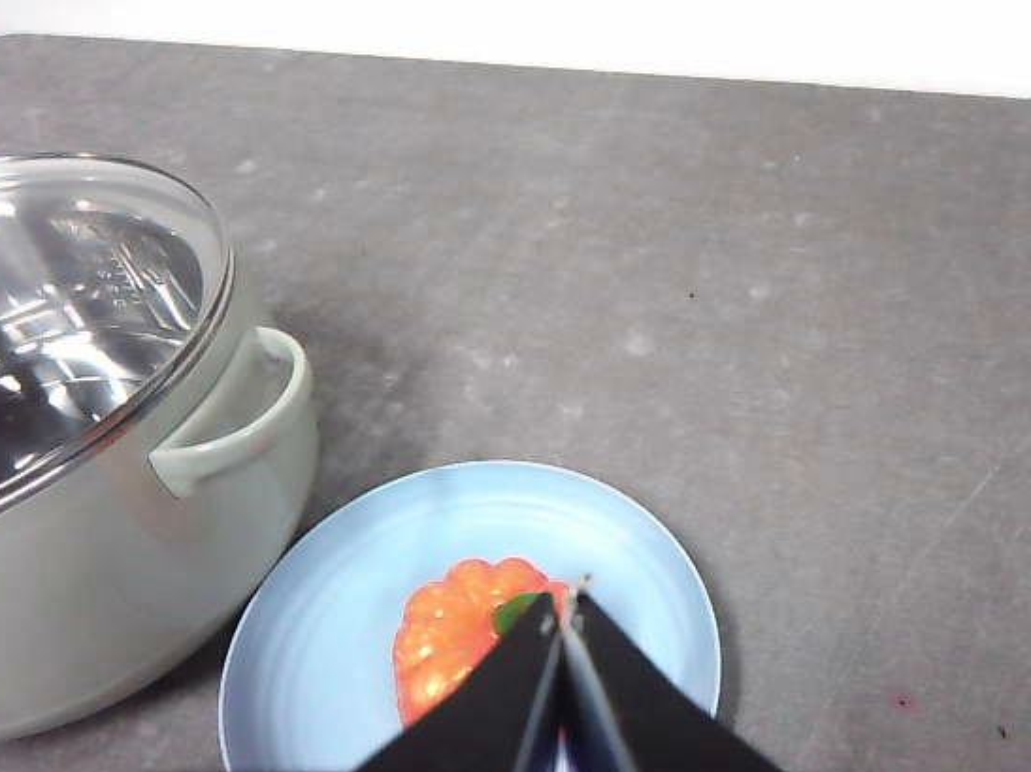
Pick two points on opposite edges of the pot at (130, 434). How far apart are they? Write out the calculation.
Real size ~ 23.4 cm
Edges: (130, 162), (130, 691)
Size in the image = 691 - 162 = 529 px
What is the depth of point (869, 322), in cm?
49.4
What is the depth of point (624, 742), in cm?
8.4
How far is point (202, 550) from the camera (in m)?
0.33
